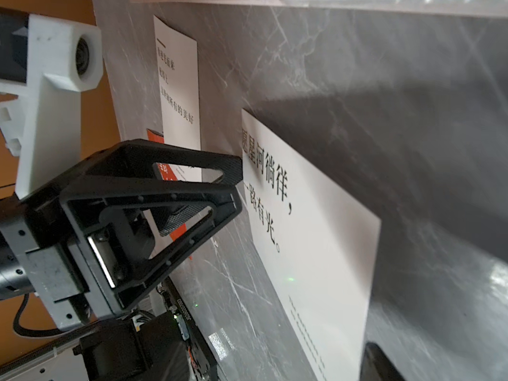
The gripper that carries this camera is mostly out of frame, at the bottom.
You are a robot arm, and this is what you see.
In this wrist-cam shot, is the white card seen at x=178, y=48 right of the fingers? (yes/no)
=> No
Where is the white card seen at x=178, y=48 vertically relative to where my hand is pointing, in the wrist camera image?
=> Up: 58 millimetres
